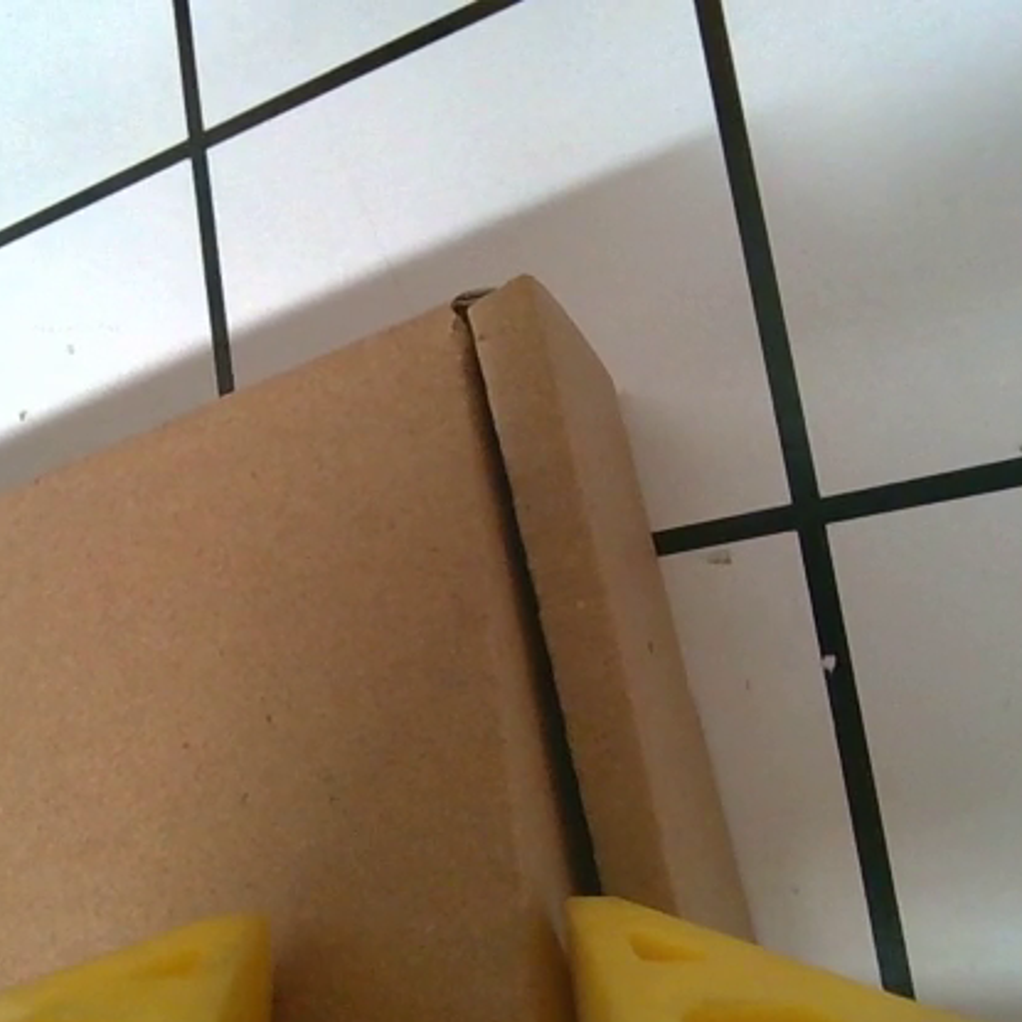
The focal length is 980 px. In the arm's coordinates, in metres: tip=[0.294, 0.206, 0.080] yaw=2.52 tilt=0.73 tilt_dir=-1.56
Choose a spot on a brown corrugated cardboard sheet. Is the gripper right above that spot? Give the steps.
Brown corrugated cardboard sheet: at (227, 666)
Where the gripper would land: (432, 948)
Gap right in the picture ≈ -0.030 m
Gap up in the picture ≈ 0.030 m
Picture right, in the arm's axes = (cos(yaw), sin(yaw)) = (cos(2.52), sin(2.52)) = (-0.813, 0.582)
Picture up, in the arm's axes = (-sin(yaw), cos(yaw)) = (-0.582, -0.813)
Move = gap right × picture right + gap up × picture up = -0.030 × (-0.813, 0.582) + 0.030 × (-0.582, -0.813) = (0.007, -0.042) m
Target = tip + move = (0.294, 0.206) + (0.007, -0.042) = (0.301, 0.164) m
Length of the move = √(0.007² + (-0.042)²) = 0.043 m
Lined up (within 0.02 m)? 0.043 ≥ 0.02, so no
